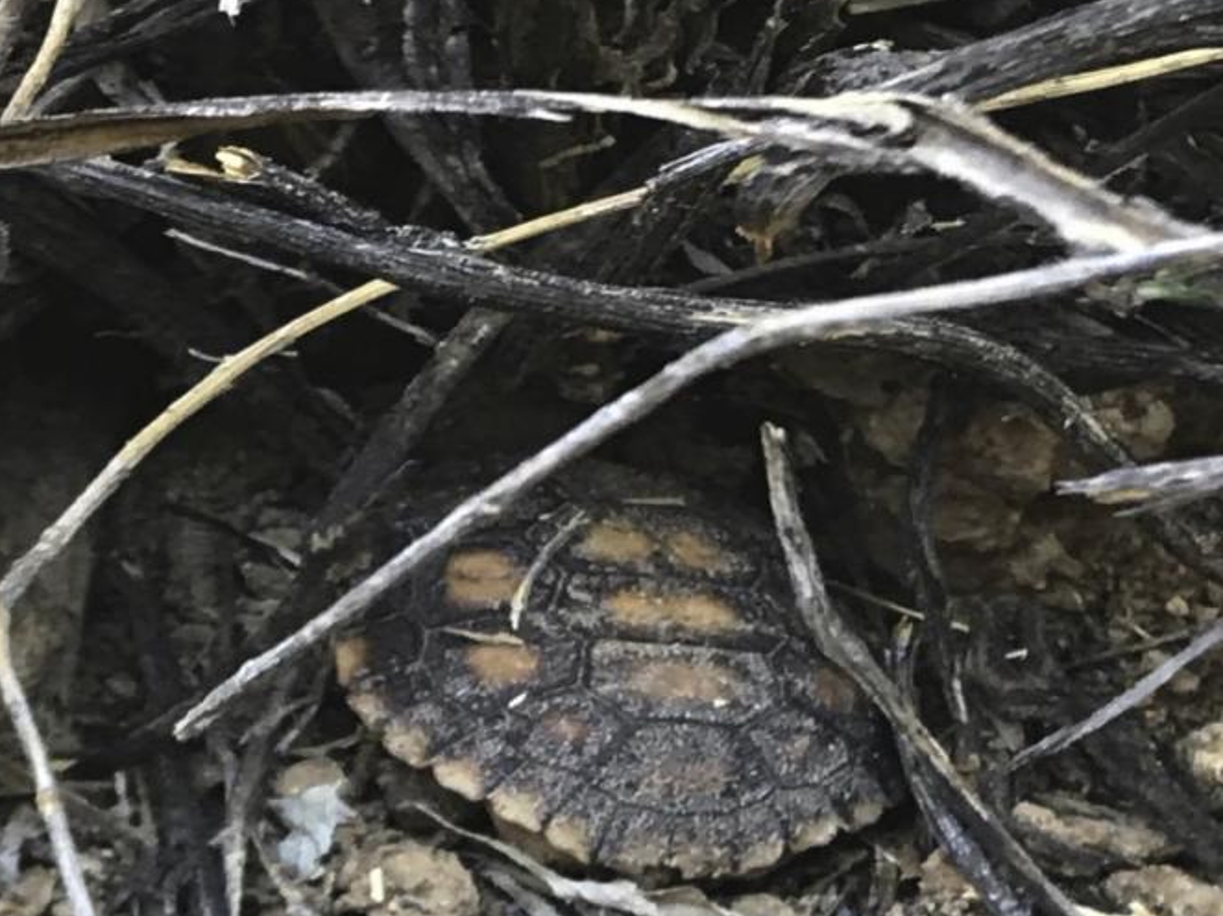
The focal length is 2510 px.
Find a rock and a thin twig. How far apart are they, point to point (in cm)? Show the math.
Rock: at (1094, 831), depth ≈ 25.4 cm
Thin twig: at (226, 383), depth ≈ 22.1 cm
Offset in the image plane ≈ 9.4 cm
Depth offset = 25.4 - 22.1 = 3.3 cm
Distance = sqrt(offset in the image plane^2 + depth offset^2) = sqrt(9.4^2 + 3.3^2) = 10.0 cm
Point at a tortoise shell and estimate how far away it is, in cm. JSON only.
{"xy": [625, 680], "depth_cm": 27.1}
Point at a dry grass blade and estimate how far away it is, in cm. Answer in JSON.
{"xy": [74, 868], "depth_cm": 20.1}
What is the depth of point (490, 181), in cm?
25.1
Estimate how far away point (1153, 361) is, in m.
0.244
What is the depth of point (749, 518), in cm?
29.0
